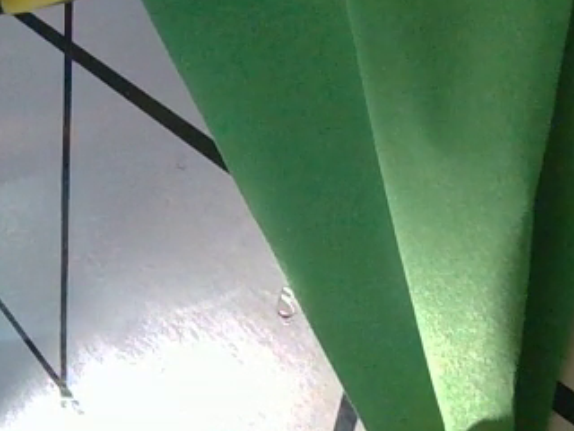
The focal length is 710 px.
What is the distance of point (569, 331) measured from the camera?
0.08 m

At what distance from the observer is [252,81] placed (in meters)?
0.11

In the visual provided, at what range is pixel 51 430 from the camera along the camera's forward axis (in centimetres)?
22.7

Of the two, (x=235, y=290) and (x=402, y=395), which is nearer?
(x=402, y=395)

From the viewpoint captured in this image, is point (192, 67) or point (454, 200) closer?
point (454, 200)

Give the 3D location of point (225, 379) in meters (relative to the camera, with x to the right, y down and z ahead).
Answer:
(-0.012, 0.032, 0.139)

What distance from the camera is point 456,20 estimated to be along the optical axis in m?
0.08

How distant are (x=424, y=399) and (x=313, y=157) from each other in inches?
1.48

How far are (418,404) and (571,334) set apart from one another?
0.03 meters

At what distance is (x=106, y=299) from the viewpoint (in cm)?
17.4

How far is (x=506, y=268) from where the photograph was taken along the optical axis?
80mm

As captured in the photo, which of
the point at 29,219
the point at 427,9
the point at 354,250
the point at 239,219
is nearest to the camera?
the point at 427,9

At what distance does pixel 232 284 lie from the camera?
0.427ft

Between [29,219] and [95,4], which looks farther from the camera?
[29,219]

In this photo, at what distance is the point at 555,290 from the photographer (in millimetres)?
77

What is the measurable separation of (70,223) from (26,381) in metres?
0.08

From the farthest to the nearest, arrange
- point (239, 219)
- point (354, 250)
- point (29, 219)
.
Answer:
point (29, 219) > point (239, 219) > point (354, 250)

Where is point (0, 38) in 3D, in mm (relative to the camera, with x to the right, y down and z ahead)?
(-75, -46, 193)

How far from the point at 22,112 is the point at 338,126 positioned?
12.1 cm

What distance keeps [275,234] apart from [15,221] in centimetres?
12.5

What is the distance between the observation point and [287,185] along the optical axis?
0.11 meters

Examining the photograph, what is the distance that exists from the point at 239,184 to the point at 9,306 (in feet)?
0.47

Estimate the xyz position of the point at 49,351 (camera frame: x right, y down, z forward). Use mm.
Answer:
(-69, 40, 213)
